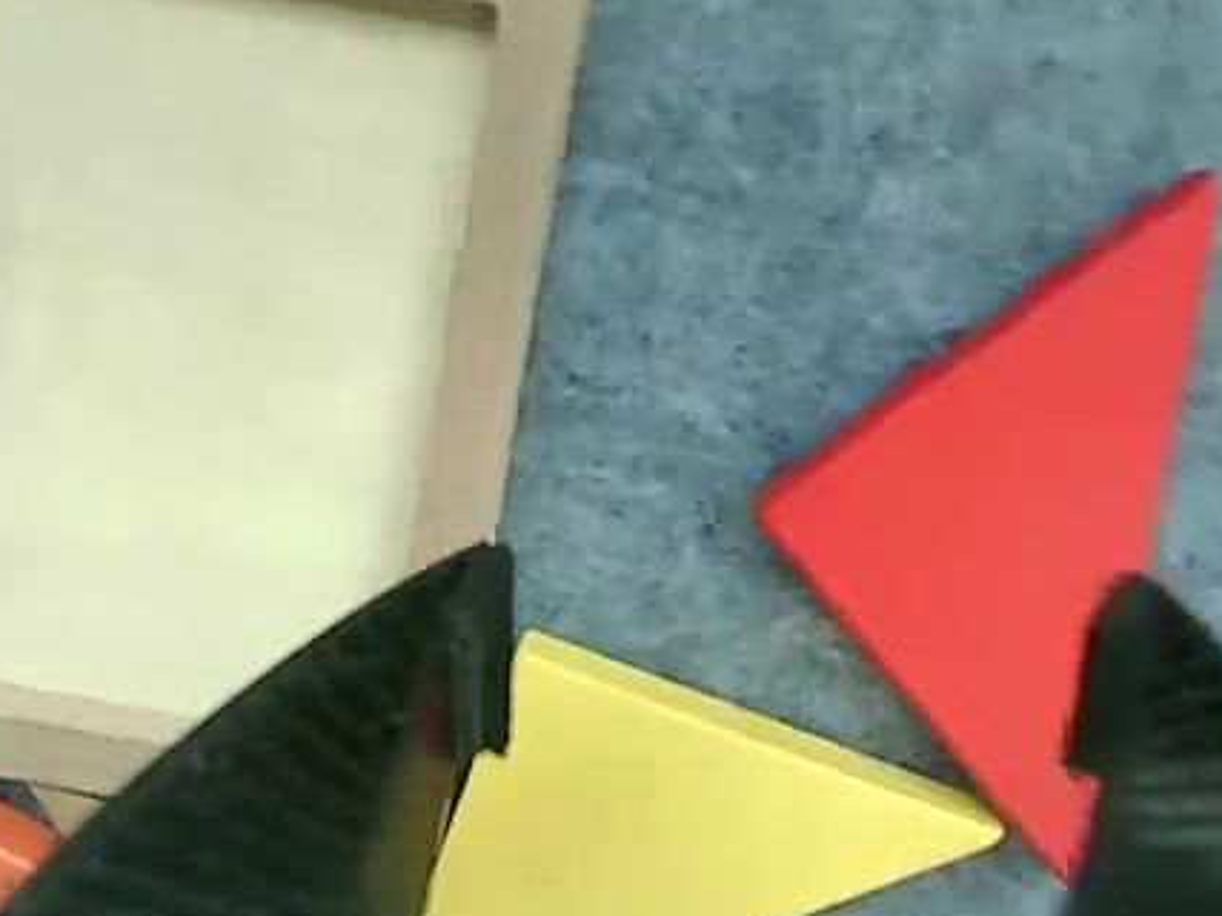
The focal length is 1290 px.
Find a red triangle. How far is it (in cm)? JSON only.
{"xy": [1023, 485], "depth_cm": 16.1}
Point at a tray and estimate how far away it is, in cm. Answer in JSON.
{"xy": [522, 227], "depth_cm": 15.7}
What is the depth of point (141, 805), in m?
0.086
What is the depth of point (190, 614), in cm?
17.7
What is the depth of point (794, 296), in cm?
16.6
